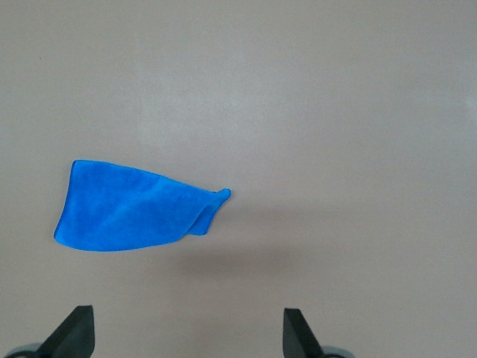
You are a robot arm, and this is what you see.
How should I move, left or right, to get my gripper in line with the towel located at (121, 208)? Tell me briefly.
Easy: left.
How far away from the viewer does the towel located at (121, 208) sit (millimeters)? A rough figure will do. Tell me briefly.
About 560 mm.
